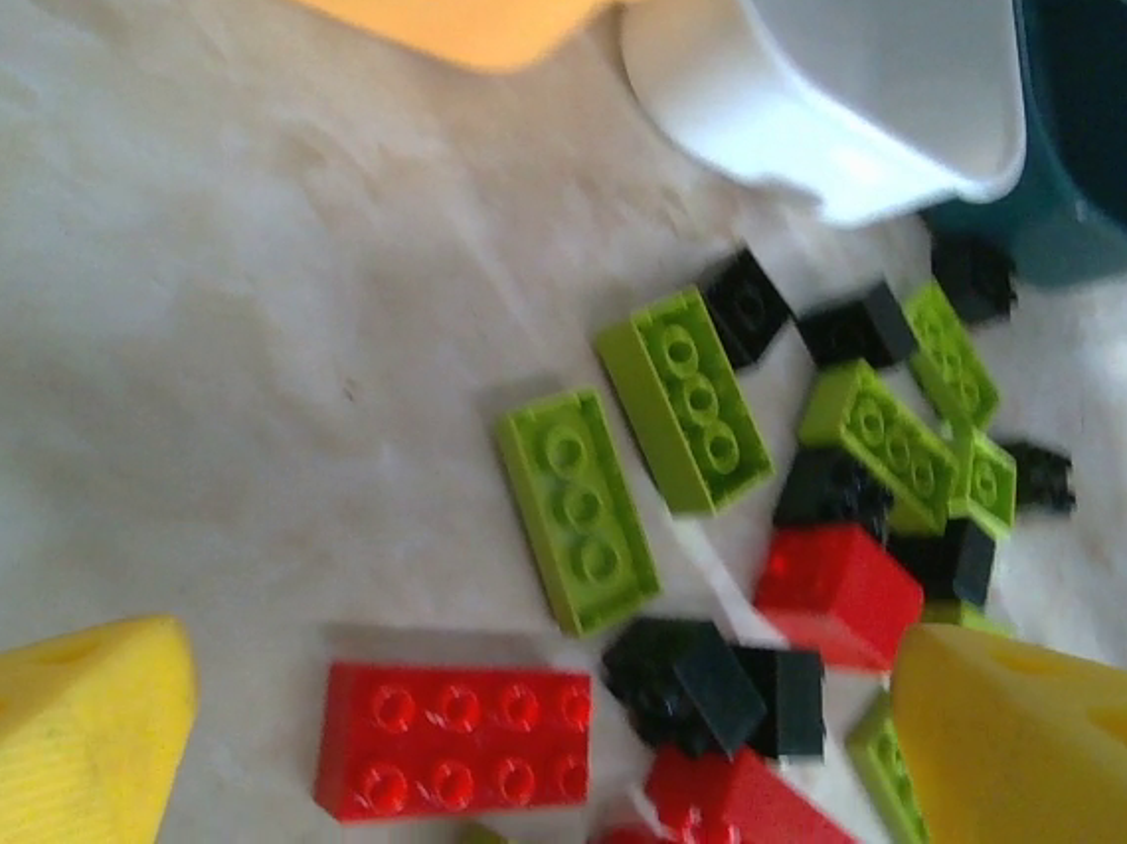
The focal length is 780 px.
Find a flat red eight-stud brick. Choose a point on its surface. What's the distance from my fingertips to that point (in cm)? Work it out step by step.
Where the fingertips would meet: at (543, 659), depth ≈ 9.4 cm
Flat red eight-stud brick: at (451, 734), depth ≈ 17.6 cm
Forward = object depth - fingertip depth = 17.6 - 9.4 = 8.2 cm
Right of the fingertips ≈ -2.0 cm
Down from the fingertips ≈ 4.7 cm
Total distance = √(forward² + right² + down²) = √(8.2² + (-2.0)² + 4.7²) = 9.7 cm
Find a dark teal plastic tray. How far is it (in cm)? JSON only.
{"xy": [1104, 133], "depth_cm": 43.4}
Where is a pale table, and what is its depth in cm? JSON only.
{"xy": [174, 350], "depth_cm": 18.3}
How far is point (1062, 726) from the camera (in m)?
0.066
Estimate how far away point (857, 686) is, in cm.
27.7
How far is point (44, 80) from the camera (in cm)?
18.1
